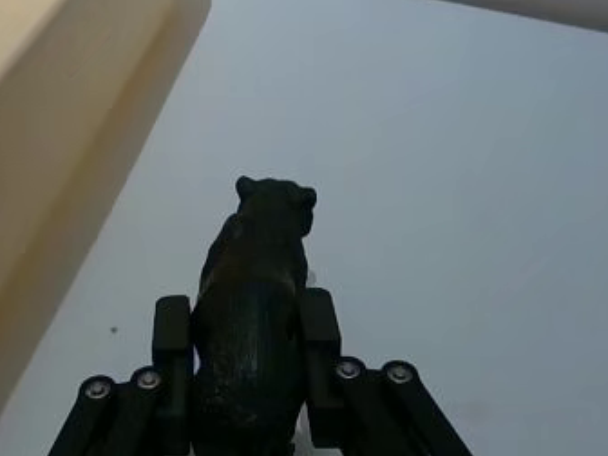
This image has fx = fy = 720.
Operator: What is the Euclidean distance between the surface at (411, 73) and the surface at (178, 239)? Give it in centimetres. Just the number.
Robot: 13.1
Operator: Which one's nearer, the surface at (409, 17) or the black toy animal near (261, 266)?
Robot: black toy animal near (261, 266)
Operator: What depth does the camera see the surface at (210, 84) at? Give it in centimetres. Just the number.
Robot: 28.2
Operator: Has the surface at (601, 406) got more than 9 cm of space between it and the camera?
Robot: yes
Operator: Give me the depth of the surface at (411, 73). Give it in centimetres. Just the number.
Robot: 30.0
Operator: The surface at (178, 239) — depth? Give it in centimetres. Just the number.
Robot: 22.8
